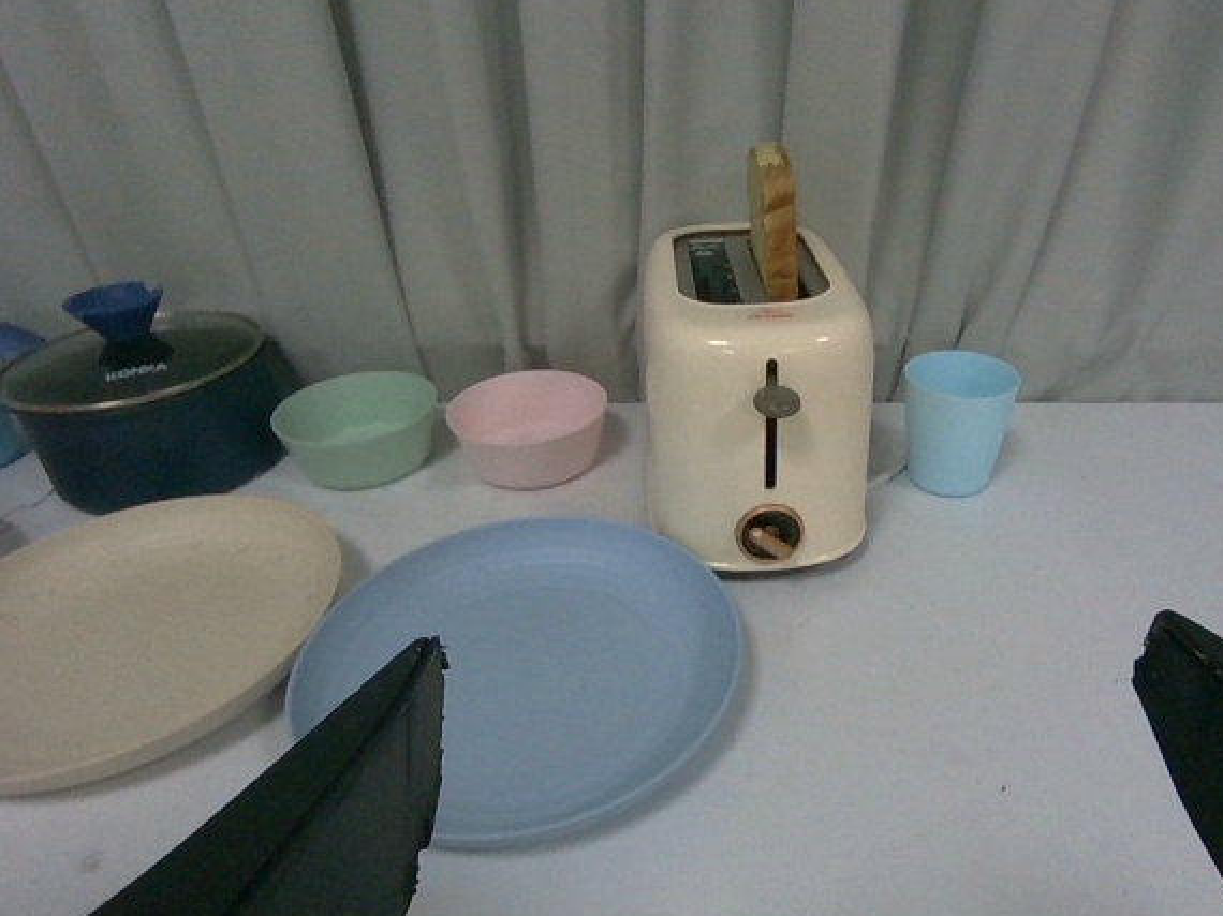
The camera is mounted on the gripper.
In this shot, the vertical image direction of the light blue cup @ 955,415 with respect to the blue plate @ 593,640 is up.
For the beige plate @ 155,618 to be centred across the width of the image, it must move to the right.
Which way the beige plate @ 155,618 moves to reach the light blue cup, left or right in the image: right.
To get the beige plate @ 155,618 to the position of the blue plate @ 593,640, move it in camera terms 25.9 cm to the right, 0.6 cm down and 2.4 cm back.
